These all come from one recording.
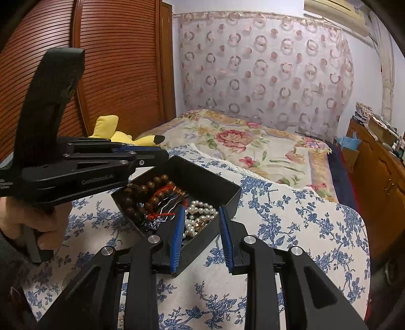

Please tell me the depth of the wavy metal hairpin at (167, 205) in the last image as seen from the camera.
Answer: approximately 22.8 centimeters
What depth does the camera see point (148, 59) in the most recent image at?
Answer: approximately 91.8 centimeters
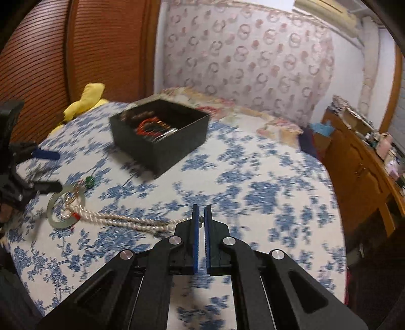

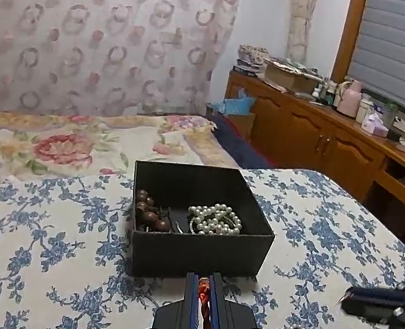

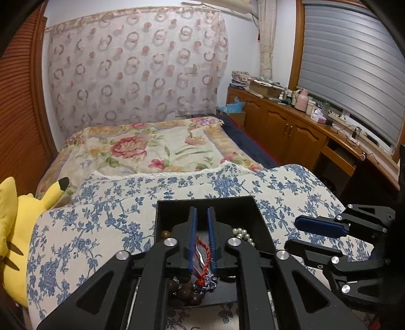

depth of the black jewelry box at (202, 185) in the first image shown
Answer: approximately 23.8 centimeters
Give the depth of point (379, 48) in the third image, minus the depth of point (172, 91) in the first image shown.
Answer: -37.3 centimeters
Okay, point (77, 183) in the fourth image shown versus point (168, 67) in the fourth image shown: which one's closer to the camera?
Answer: point (77, 183) in the fourth image shown
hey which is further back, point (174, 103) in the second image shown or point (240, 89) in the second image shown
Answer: point (240, 89) in the second image shown
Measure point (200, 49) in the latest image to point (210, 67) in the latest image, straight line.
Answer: approximately 27.7 centimeters
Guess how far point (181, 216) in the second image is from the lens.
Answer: approximately 17.5 centimeters
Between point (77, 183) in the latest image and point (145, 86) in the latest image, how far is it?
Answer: approximately 146.4 centimeters
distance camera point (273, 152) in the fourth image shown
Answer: approximately 152.3 centimeters
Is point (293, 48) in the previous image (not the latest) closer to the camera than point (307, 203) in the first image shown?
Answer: no
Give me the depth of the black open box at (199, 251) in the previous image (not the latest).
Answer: approximately 23.9 centimeters
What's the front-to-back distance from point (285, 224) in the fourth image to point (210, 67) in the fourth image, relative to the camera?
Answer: approximately 144.4 centimeters
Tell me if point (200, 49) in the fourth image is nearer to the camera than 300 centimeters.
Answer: yes
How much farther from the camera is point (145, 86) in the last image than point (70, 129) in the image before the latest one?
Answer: 36.4 centimeters
